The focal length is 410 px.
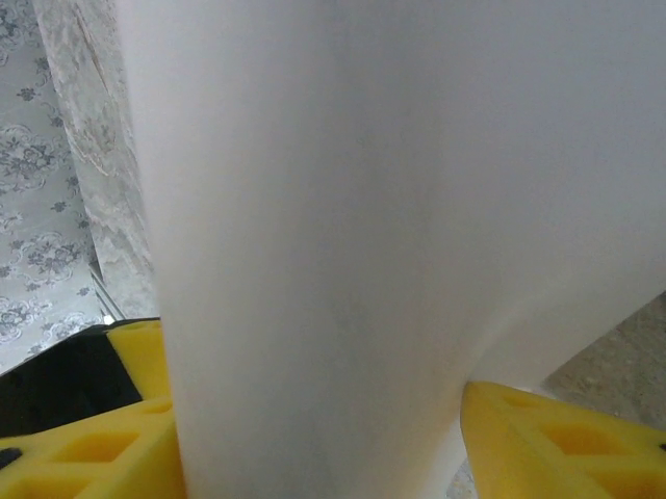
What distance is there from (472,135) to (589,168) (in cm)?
2.2

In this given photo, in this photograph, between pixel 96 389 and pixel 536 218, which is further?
pixel 96 389

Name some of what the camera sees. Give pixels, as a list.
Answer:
- sheet (343, 208)

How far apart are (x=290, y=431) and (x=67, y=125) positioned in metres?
0.383

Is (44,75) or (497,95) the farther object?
(44,75)

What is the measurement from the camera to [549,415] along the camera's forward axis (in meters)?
0.073

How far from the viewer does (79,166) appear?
359mm

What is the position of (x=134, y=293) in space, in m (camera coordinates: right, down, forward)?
(-0.178, 0.039, 0.360)

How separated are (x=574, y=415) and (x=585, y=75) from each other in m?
0.060

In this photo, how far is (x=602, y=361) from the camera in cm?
8.6

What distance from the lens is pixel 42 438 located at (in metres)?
0.068

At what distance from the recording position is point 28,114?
37.3cm

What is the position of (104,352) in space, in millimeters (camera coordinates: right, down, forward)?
(-106, 47, 185)

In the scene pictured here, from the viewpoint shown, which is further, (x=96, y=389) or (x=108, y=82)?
(x=108, y=82)

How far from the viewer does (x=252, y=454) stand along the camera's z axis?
0.211 ft

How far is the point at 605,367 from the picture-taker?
86 mm

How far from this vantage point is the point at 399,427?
8.1 centimetres
